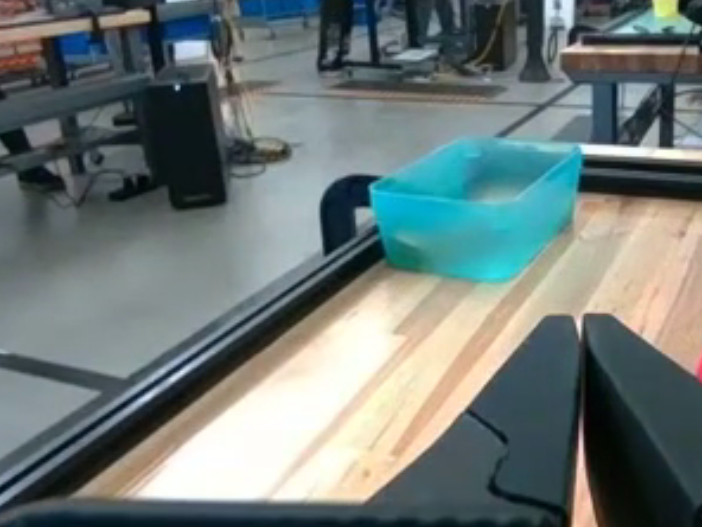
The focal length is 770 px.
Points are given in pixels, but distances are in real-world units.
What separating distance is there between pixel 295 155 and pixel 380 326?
13.212 ft

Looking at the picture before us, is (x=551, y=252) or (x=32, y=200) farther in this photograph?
(x=32, y=200)

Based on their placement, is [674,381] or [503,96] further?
[503,96]

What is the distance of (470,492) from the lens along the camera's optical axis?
60 millimetres

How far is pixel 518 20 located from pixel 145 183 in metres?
2.670

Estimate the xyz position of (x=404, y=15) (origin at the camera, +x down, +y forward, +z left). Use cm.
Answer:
(-186.4, 573.5, -40.6)

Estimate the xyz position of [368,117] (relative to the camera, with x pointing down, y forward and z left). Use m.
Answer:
(-0.948, 5.039, -0.130)

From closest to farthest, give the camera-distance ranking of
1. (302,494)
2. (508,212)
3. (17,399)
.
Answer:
(302,494) → (508,212) → (17,399)

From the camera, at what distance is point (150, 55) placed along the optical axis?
167.66 inches

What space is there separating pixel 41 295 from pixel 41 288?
5.9 centimetres

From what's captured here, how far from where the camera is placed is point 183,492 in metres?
0.409

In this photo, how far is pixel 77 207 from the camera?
4085mm

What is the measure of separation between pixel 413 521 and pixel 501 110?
16.181 ft

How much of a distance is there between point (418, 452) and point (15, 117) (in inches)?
142.94

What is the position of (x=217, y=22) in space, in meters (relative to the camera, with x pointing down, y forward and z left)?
(-1.541, 5.101, 0.828)

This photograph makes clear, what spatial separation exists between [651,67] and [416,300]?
134.5 cm

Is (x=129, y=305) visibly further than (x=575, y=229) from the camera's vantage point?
Yes

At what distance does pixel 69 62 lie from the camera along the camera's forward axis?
4.291 metres

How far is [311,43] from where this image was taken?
6.169 m

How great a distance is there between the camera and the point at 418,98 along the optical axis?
5.296 meters

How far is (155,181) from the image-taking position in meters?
4.240

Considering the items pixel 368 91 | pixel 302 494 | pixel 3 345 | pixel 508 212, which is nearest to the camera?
pixel 302 494

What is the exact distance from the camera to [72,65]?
4.298 meters
